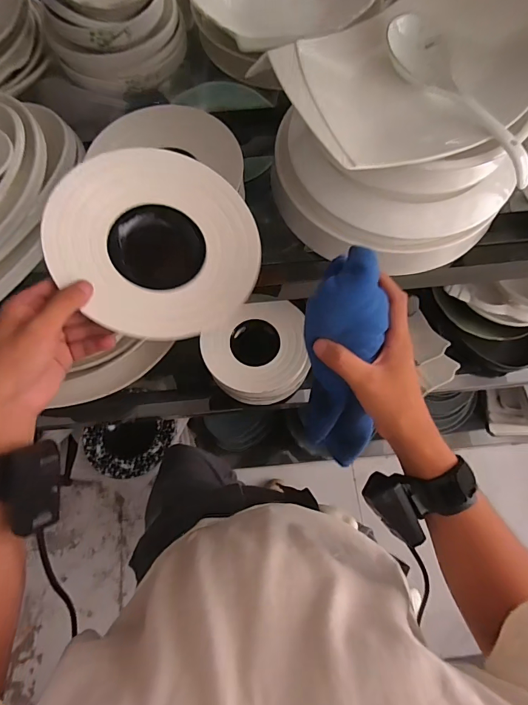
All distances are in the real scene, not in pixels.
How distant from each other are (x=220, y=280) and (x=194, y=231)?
5.5 cm

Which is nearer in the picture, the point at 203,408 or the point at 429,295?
the point at 429,295

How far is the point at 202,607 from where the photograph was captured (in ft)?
0.956

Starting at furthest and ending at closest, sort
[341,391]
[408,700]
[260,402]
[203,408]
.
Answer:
[203,408], [260,402], [341,391], [408,700]

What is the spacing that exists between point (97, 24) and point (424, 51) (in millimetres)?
421

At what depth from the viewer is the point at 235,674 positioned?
22.7 centimetres

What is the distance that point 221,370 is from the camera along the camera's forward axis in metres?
0.719

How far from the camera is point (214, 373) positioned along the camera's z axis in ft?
2.342

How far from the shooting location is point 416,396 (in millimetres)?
348

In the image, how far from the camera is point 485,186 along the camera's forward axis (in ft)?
1.808

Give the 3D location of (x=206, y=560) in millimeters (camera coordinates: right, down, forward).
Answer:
(-53, 190, 362)

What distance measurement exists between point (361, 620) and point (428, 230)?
535 mm

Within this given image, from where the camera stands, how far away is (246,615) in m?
0.277

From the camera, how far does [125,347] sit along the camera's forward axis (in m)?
0.751

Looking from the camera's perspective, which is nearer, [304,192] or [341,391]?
[341,391]

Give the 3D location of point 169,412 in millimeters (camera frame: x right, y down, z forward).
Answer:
(-309, 196, 1290)

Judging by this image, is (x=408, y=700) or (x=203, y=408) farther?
(x=203, y=408)

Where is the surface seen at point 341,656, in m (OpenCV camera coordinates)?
(0.045, 0.177, 0.230)

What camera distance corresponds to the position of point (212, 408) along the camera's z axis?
4.515 feet

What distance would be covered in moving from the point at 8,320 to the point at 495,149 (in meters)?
0.474

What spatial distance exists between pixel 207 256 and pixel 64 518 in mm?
1333

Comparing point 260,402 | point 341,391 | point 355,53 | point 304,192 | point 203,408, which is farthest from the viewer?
point 203,408

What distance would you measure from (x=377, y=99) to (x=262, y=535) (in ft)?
1.534
